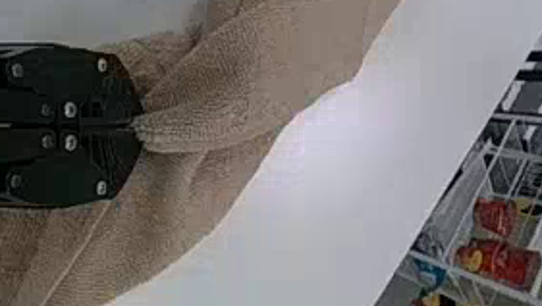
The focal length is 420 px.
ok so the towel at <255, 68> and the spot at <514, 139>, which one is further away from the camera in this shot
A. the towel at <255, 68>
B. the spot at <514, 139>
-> B. the spot at <514, 139>
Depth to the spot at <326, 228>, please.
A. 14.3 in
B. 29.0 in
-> A. 14.3 in
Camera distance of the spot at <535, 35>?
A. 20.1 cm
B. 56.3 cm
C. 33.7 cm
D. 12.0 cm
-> B. 56.3 cm
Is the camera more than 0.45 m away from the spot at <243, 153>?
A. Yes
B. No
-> B. No
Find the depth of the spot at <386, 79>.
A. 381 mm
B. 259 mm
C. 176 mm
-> A. 381 mm
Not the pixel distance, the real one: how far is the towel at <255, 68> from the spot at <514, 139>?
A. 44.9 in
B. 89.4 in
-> B. 89.4 in
